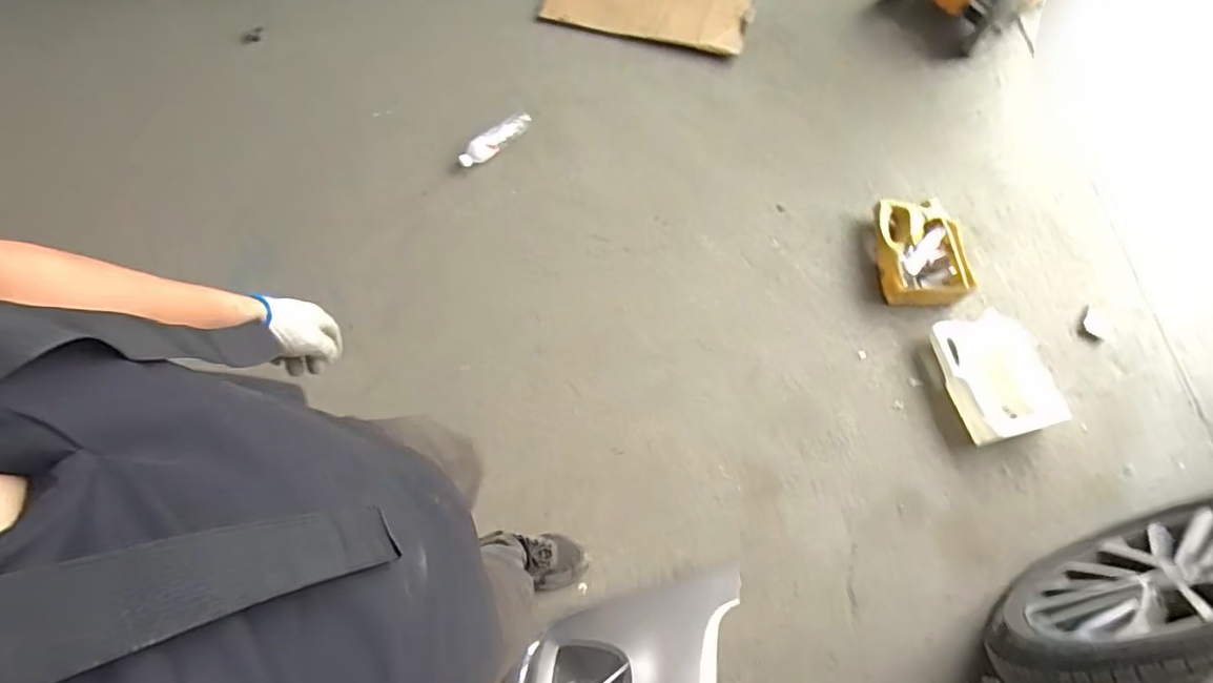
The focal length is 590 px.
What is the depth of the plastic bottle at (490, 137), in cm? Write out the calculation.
Edge pixels: (459, 164), (530, 116)
True size ~ 24.6 cm
Size in pixels = sqrt((530 - 459)**2 + (164 - 116)**2) = 86 px
Distance from the camera = focal length * true size / size in pixels = 590 * 24.6 / 86 = 168.8 cm
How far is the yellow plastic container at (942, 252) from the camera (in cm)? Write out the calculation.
Edge pixels: (926, 200), (926, 306)
True size ~ 28.6 cm
Size in pixels = 306 - 200 = 106 px
Distance from the camera = focal length * true size / size in pixels = 590 * 28.6 / 106 = 159.2 cm
